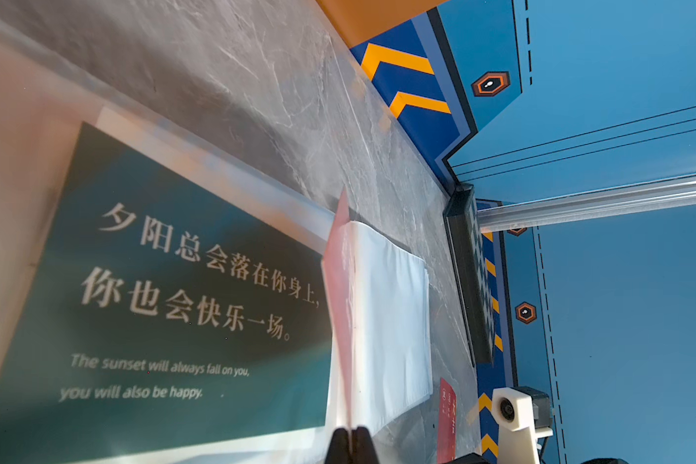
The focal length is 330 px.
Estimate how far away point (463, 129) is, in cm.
50.9
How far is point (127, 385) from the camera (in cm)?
10.4
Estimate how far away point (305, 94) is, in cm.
24.4
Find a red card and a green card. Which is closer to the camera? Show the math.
Red card: at (447, 394), depth ≈ 48.7 cm
Green card: at (171, 347), depth ≈ 11.8 cm
Comparison: 11.8 < 48.7
Answer: green card
